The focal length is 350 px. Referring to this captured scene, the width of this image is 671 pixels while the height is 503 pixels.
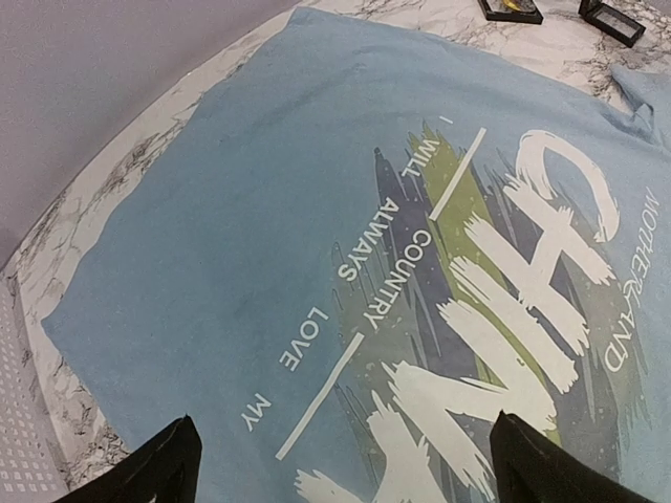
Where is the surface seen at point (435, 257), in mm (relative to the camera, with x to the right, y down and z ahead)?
(61, -1, 227)

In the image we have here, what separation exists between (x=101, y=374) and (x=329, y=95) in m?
0.319

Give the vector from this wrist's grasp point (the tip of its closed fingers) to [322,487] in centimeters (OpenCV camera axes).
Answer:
(-1.3, 8.8, 9.4)

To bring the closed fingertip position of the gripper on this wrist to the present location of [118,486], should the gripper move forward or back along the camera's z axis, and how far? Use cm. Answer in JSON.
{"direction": "back", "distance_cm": 3.8}

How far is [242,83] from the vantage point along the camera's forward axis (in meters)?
0.334

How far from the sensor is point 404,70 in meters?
0.297

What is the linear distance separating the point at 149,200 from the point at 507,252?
307 mm

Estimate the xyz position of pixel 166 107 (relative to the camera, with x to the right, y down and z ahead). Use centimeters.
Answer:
(-20.6, -17.7, 35.3)

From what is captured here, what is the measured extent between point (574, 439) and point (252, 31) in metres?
0.524

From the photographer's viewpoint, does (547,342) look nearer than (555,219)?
Yes

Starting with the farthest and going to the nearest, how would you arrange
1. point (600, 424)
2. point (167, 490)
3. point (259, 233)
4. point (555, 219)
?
point (259, 233), point (555, 219), point (600, 424), point (167, 490)

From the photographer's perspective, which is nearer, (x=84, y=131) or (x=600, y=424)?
(x=600, y=424)

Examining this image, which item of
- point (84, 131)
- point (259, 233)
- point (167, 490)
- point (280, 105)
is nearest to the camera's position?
point (167, 490)

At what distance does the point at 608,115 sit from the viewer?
0.784ft

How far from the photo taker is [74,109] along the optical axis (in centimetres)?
31.6

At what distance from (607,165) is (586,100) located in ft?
0.246

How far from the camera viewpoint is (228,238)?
0.864 feet

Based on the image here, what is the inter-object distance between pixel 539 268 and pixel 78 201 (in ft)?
1.511

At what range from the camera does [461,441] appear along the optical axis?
0.182m

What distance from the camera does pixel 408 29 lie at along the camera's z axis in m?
0.320

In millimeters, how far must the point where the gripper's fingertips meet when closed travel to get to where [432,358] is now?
124

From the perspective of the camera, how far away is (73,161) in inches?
14.09

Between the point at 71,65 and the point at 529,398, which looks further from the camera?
the point at 71,65

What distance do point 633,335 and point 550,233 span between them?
0.310 ft

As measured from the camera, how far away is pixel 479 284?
0.704 feet

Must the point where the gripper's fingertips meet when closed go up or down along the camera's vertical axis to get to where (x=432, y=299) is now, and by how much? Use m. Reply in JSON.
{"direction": "up", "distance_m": 0.028}

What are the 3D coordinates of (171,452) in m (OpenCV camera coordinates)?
(-0.045, 0.051, 0.077)
